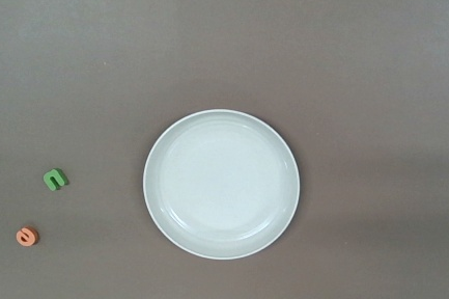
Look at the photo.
(1) In the real world, how wide is the beige plate seen at <220, 185>?
Solution: Around 20.0 cm across.
